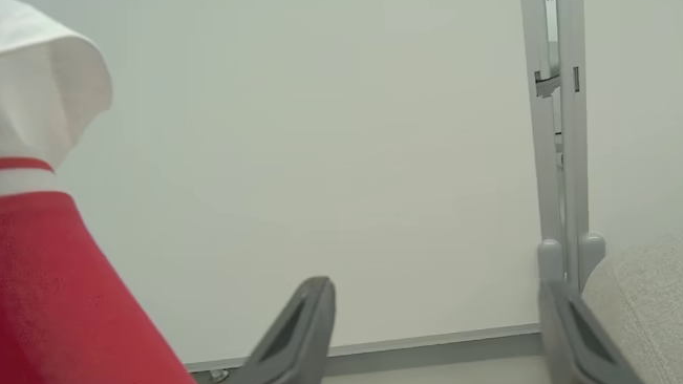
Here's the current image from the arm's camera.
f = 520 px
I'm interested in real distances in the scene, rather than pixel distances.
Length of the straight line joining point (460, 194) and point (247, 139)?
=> 13.6 inches
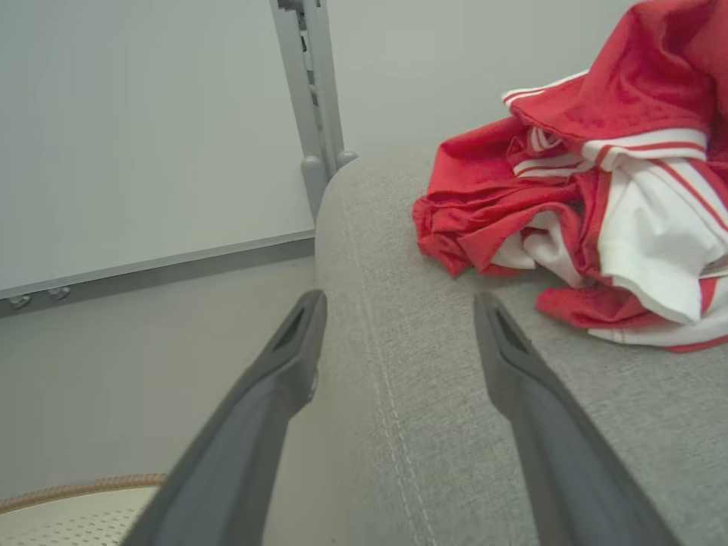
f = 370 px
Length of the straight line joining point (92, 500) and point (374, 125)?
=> 25.8 inches
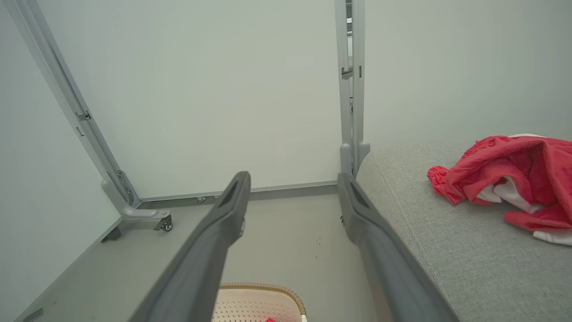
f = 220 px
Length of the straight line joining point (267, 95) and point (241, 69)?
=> 4.8 inches
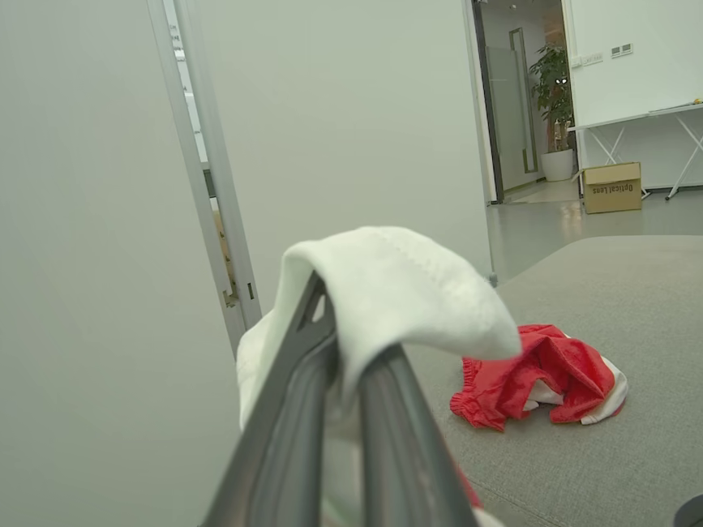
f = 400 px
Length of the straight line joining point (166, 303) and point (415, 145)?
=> 31.6 inches
